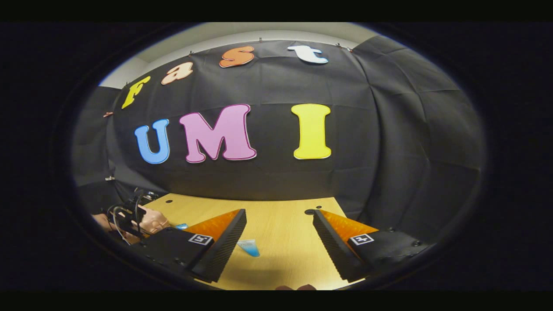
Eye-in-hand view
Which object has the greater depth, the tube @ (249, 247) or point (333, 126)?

I think point (333, 126).

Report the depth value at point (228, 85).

Somewhere near 0.508 m.

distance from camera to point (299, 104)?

0.525 m.

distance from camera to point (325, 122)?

Maybe 0.539 m.

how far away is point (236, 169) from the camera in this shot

Point (236, 169) sits about 0.606 m away.

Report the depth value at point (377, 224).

The depth is 0.481 m.

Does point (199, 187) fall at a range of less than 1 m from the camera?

yes

